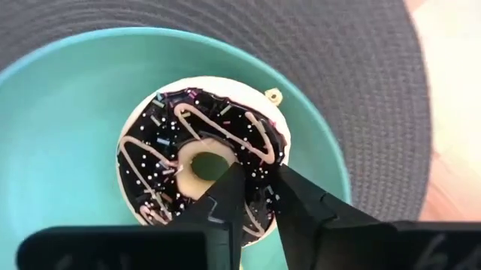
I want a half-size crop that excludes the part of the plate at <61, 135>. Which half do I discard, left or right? left
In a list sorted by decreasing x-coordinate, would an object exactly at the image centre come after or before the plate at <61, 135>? before
